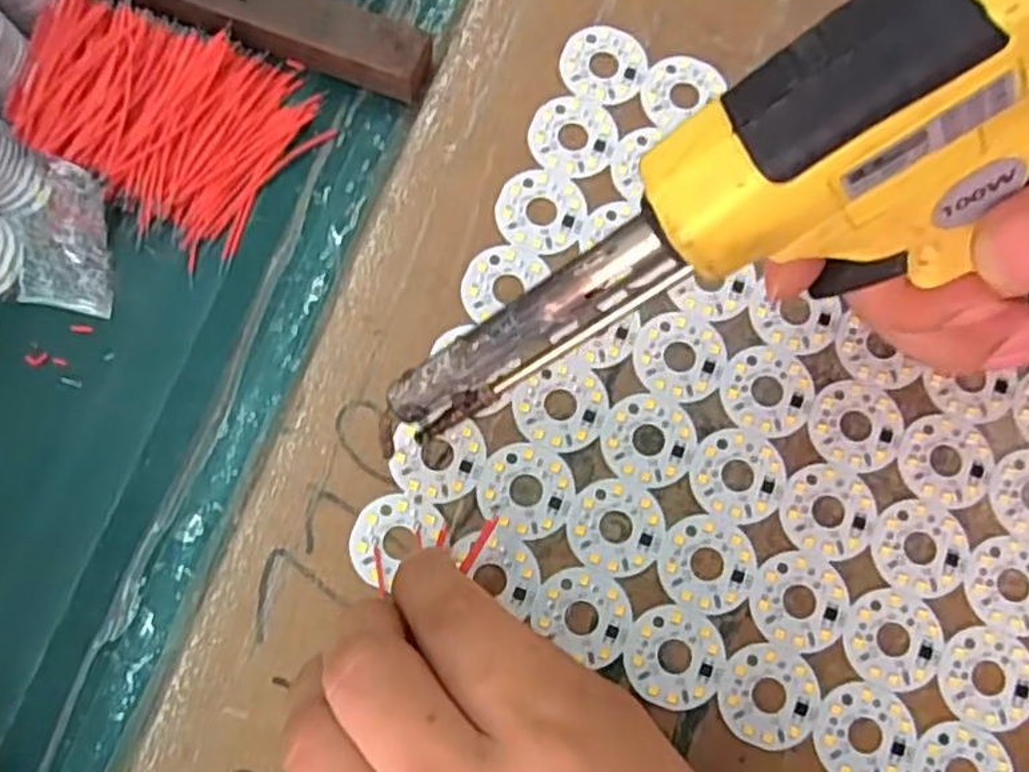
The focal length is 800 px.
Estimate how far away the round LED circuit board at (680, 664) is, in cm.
24.5
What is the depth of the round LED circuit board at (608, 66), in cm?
28.5
